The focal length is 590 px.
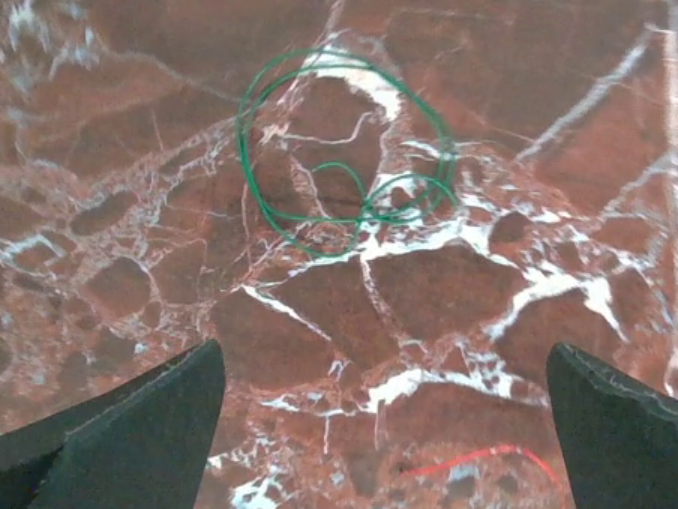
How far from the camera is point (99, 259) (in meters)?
0.338

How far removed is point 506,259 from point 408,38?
14.3 cm

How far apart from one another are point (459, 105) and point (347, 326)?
14.6cm

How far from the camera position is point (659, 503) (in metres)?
0.087

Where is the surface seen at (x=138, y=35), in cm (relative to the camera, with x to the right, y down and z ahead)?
(-11.5, -12.6, 35.2)

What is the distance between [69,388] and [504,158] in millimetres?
278

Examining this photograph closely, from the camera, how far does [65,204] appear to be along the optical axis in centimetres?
34.1

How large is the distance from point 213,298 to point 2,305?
11.5 centimetres

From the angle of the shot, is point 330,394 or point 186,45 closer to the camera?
point 330,394

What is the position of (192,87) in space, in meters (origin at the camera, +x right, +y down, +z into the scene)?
(-0.083, -0.095, 0.348)

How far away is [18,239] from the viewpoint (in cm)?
33.9

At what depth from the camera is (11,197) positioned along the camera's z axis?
34.2 cm

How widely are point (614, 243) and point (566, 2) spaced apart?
151 millimetres

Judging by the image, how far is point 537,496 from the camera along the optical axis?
32.2 cm

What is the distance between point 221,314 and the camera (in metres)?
0.334

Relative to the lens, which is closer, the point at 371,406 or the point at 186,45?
the point at 371,406

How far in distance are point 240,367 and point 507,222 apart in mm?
174

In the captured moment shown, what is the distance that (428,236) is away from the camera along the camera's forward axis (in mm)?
338

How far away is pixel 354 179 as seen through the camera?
0.342m

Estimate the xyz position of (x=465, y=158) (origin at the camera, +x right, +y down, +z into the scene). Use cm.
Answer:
(7.5, -5.6, 34.3)
